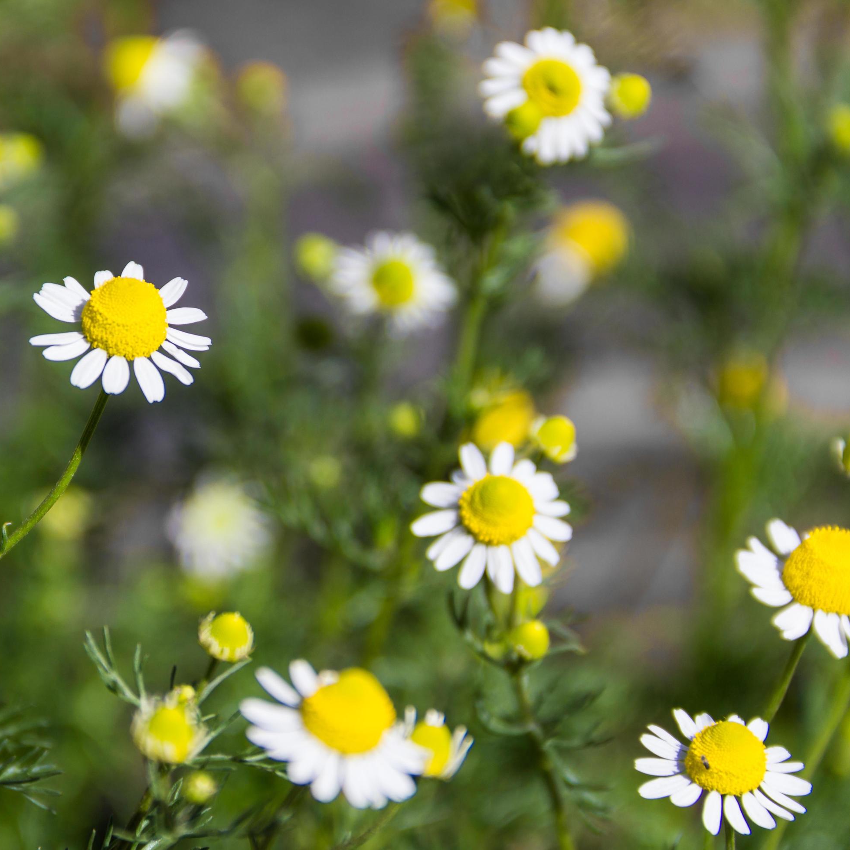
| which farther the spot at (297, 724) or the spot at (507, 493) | The spot at (507, 493). |
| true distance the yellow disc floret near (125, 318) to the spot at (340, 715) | 51 mm. |
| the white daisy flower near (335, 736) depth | 137 mm. |
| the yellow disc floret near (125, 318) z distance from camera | 147 mm. |
